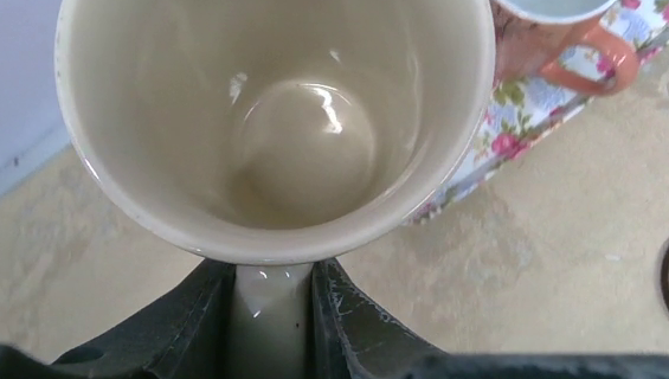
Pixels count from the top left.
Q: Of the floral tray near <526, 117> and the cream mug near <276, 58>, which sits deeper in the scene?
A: the floral tray
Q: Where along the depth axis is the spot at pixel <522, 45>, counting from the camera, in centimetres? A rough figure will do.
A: 31 centimetres
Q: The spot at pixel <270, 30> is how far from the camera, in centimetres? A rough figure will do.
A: 16 centimetres
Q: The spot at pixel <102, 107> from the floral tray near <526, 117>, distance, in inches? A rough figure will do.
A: 13 inches
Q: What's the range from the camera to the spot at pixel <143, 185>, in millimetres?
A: 110 millimetres
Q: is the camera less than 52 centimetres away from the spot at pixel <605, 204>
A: yes
